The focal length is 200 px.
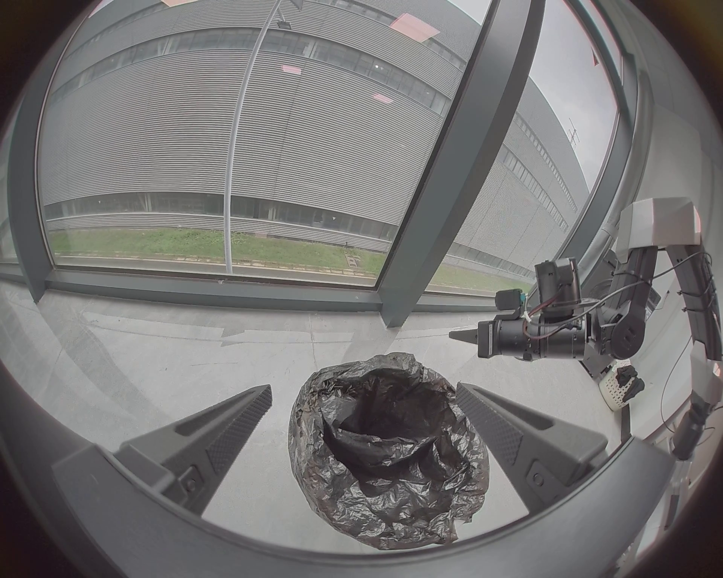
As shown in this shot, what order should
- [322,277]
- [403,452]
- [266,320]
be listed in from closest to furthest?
1. [403,452]
2. [266,320]
3. [322,277]

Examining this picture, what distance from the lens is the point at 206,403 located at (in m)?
0.307

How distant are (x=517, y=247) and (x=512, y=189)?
0.403 m

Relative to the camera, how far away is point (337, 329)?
601 mm

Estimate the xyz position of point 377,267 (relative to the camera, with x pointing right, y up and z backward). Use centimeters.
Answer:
(5.7, 8.2, -70.1)

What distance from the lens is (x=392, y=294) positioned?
2.140ft

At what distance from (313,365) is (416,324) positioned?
0.433m

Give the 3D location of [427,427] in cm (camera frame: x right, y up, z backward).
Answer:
(9.7, -20.6, -24.5)

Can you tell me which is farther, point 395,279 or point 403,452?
point 395,279

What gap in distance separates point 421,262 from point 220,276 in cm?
61.2

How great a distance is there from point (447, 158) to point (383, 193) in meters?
0.205

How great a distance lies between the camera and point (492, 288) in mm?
1047

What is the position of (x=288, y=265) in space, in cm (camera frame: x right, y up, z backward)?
(-23.6, 7.7, -59.7)

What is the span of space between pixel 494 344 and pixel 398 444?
199 millimetres

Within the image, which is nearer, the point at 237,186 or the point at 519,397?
the point at 237,186

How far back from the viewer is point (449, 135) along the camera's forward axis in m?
0.419

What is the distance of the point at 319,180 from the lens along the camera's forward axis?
1.534 feet

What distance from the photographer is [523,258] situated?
100.8cm

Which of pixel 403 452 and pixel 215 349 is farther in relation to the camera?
pixel 215 349

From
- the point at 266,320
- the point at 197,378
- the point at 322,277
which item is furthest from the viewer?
the point at 322,277

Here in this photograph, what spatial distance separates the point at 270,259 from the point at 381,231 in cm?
36.3

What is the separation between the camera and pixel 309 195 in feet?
1.597

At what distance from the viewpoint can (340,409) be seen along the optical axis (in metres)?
0.197
